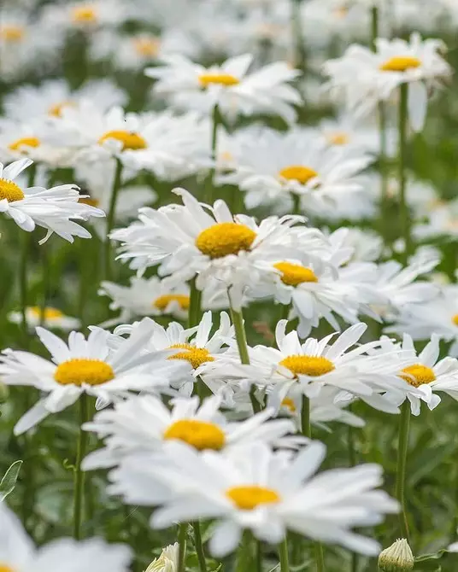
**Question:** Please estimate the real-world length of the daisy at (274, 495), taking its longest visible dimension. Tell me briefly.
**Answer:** At its longest, the daisy at (274, 495) measures roughly 3.2 in.

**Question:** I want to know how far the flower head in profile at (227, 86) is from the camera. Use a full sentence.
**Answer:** From where the picture was taken, the flower head in profile at (227, 86) is about 38.5 in away.

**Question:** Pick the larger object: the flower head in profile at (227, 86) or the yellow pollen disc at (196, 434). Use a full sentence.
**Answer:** Regardless of how they appear in the image, the bigger of the flower head in profile at (227, 86) and the yellow pollen disc at (196, 434) is the flower head in profile.

